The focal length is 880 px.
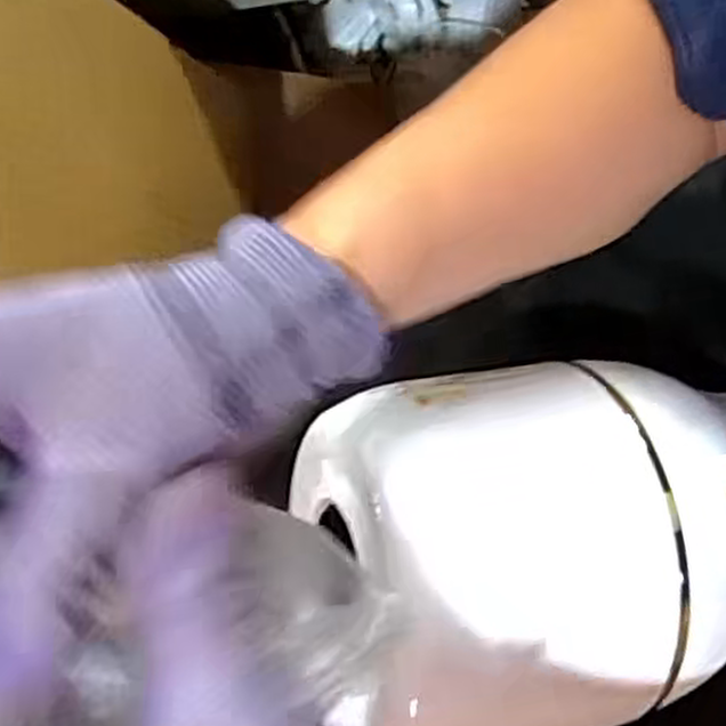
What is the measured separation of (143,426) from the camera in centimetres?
22.4

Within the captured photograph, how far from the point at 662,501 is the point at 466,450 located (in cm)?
8.4

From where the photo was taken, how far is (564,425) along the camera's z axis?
0.34m

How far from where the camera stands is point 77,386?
22.4 cm

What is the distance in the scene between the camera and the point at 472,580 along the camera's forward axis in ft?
0.98

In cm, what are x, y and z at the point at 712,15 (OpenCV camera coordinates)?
(12.7, -12.6, 28.9)

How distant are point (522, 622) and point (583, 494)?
0.06 meters

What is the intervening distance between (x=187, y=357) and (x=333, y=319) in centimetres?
3.9

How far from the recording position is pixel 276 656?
0.26 m

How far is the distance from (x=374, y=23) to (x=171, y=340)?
0.67m

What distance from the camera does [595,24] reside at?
0.32 m

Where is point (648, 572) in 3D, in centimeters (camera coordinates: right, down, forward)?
(10.7, 7.6, 33.2)

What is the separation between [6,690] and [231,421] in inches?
2.68

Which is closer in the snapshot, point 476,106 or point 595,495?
point 476,106

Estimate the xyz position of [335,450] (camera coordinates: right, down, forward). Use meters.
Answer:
(-0.009, 0.030, 0.344)

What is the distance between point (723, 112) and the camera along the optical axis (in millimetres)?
313

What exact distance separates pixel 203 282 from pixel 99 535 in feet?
0.21

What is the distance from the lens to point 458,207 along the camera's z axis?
0.28 metres

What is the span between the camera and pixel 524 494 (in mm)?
321

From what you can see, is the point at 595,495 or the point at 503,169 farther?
the point at 595,495
